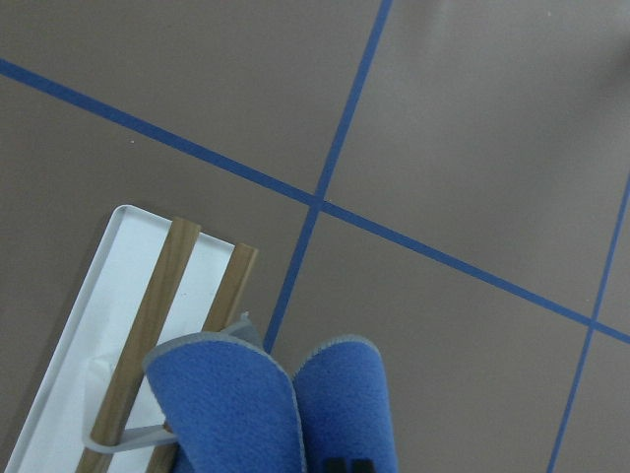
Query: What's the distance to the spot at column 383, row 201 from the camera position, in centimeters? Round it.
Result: 45cm.
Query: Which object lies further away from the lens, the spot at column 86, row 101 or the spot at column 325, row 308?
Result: The spot at column 325, row 308, by depth.
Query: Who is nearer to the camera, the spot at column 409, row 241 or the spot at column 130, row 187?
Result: Going with the spot at column 130, row 187.
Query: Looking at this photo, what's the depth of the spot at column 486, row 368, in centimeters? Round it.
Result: Somewhere near 52cm.
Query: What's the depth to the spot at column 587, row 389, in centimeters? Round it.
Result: Its depth is about 59cm.
